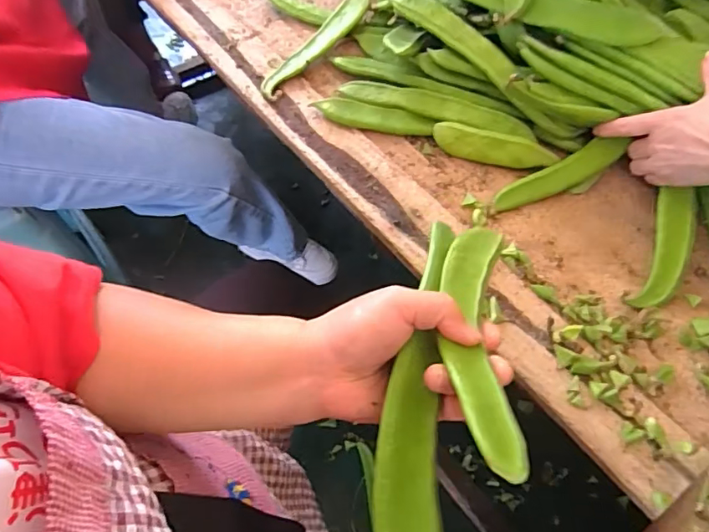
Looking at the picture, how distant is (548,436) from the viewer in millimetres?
1114

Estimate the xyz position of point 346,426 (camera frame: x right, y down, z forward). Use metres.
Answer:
(-0.017, 0.330, 1.086)

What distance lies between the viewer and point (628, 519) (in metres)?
0.99

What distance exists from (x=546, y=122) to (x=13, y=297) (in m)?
0.52

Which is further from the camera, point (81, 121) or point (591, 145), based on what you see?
point (81, 121)

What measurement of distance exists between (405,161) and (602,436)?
0.31 m

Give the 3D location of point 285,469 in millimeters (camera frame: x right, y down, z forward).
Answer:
(-69, 203, 525)

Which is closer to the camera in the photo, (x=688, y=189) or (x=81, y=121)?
(x=688, y=189)

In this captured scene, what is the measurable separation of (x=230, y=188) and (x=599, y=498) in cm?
91.1

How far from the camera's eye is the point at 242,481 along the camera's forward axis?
40.4cm

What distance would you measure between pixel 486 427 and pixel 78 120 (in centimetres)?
63.9

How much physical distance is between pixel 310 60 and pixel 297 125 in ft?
0.31

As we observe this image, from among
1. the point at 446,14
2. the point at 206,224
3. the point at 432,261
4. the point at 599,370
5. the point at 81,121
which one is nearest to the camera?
the point at 432,261

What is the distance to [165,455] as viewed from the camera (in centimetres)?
35.3

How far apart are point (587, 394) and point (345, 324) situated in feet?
0.78

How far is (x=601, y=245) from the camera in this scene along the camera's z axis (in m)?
0.52

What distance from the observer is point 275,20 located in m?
0.67

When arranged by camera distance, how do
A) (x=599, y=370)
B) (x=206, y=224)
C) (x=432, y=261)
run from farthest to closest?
(x=206, y=224) → (x=599, y=370) → (x=432, y=261)

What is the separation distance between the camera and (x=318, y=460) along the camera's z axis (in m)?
1.05

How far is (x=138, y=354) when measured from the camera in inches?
12.23

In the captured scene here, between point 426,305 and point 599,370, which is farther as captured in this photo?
point 599,370

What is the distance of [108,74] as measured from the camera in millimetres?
1023

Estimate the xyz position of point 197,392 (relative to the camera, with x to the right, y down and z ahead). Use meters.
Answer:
(-0.092, 0.074, 0.307)
